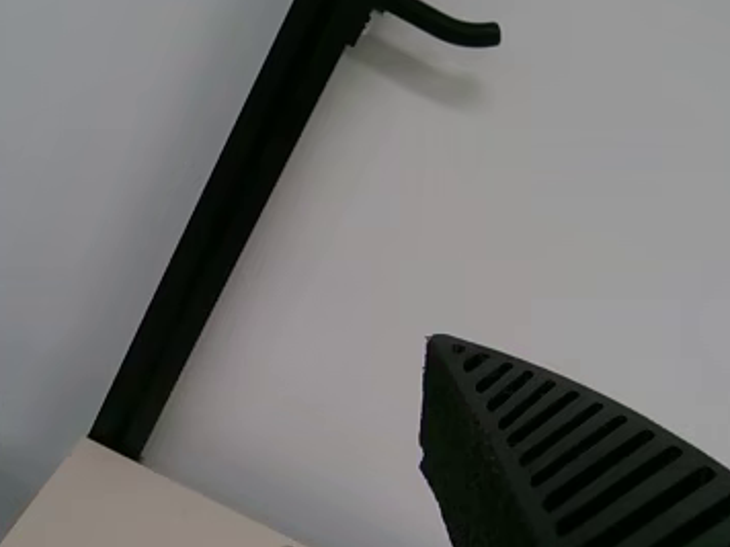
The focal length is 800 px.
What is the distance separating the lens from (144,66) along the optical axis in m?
0.587

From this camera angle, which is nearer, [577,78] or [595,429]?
[595,429]

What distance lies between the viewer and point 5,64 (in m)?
0.579

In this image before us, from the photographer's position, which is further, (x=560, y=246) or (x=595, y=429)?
(x=560, y=246)

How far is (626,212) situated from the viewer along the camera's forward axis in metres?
0.614

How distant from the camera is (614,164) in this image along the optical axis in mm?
610

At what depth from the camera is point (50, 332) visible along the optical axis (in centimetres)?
59.8

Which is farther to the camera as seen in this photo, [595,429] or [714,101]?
[714,101]

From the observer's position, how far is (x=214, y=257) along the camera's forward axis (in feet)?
1.896

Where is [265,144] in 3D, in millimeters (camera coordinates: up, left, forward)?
(90, 71, 571)

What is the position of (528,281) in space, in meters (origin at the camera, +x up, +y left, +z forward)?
(-0.008, -0.120, 0.617)

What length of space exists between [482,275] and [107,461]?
1.004 ft

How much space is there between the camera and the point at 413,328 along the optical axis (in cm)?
61.8

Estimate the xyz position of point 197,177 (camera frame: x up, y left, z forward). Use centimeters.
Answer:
(7.1, 12.5, 59.6)

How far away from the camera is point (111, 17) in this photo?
58.1 cm

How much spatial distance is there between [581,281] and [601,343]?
5.0 centimetres

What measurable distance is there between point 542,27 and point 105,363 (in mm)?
406

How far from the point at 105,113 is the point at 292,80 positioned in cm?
14.4

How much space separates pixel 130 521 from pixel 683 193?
452 millimetres

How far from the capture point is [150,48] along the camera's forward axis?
23.07 inches

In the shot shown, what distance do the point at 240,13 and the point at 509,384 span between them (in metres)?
0.524
